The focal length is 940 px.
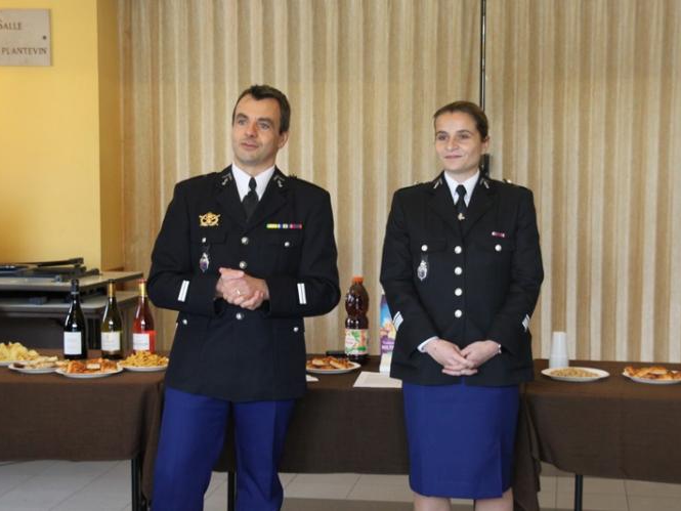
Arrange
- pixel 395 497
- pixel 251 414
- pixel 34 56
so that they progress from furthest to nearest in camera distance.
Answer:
1. pixel 34 56
2. pixel 395 497
3. pixel 251 414

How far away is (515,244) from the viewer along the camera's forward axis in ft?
9.37

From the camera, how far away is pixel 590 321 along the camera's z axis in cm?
604

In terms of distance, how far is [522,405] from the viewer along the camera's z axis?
2.97m

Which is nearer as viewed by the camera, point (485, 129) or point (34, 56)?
point (485, 129)

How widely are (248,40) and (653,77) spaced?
2.62 m

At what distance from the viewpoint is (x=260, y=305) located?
8.97 ft

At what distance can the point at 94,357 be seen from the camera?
12.2 feet

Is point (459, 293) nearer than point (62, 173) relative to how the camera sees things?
Yes

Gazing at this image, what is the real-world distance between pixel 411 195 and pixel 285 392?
731mm

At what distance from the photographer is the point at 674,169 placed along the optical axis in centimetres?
590

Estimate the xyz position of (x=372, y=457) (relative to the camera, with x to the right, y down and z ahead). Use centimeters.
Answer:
(11, 67, 310)

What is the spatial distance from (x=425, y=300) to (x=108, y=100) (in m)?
3.81

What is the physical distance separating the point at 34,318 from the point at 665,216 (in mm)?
3858

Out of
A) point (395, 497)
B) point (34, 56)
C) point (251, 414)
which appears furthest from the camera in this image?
point (34, 56)

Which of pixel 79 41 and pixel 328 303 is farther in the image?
pixel 79 41

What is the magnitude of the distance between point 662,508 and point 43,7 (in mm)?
4489

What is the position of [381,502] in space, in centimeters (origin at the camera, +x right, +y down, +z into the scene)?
(19, 112, 425)

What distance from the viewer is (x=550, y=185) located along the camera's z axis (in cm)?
601

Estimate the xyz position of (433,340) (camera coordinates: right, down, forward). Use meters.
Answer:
(0.27, 0.25, 2.73)

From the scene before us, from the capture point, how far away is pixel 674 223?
19.4 ft

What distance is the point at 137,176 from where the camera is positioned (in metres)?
6.31

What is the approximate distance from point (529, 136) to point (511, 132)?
0.40 feet
